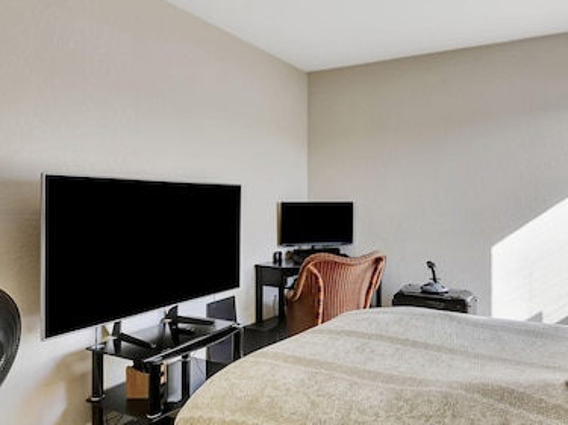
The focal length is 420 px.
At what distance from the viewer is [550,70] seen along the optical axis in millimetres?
3013

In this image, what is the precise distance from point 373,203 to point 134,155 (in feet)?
7.08

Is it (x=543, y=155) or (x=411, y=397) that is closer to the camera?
(x=411, y=397)

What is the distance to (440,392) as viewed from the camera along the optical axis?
3.92 feet

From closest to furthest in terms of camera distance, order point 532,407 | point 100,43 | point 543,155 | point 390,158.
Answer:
point 532,407 < point 100,43 < point 543,155 < point 390,158

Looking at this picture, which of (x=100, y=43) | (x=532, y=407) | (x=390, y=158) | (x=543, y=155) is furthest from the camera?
(x=390, y=158)

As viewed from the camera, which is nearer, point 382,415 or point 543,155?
point 382,415

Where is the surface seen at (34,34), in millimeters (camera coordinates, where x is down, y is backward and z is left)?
(-883, -2244, 1196)

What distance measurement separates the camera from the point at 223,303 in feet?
10.8

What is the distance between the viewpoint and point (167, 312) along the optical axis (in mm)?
2690

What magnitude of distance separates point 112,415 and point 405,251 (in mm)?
2469

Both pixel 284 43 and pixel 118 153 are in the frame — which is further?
pixel 284 43

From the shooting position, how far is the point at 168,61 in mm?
2886

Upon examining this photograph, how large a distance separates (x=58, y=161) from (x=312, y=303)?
168 cm

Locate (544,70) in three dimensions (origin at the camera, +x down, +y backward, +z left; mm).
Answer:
(-1141, -3037, -2089)

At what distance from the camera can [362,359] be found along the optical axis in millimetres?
1494

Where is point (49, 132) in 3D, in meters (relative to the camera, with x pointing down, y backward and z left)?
(-0.41, -2.32, 1.15)

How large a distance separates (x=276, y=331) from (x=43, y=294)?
1812mm

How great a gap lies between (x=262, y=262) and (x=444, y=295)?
5.12ft

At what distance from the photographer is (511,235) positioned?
322cm

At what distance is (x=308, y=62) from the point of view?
3995 mm

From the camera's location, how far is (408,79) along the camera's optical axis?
3.72 meters

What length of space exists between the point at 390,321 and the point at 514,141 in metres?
2.19
